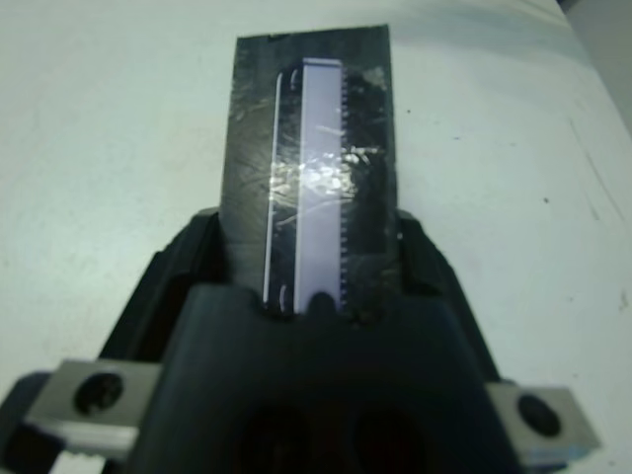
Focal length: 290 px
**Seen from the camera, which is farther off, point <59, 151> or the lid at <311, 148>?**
point <59, 151>

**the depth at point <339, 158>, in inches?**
approximately 4 in

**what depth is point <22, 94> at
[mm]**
approximately 129 mm

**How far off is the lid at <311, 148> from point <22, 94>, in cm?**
approximately 14 cm

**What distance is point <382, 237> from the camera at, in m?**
approximately 0.09 m

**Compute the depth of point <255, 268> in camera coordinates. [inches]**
approximately 4 in

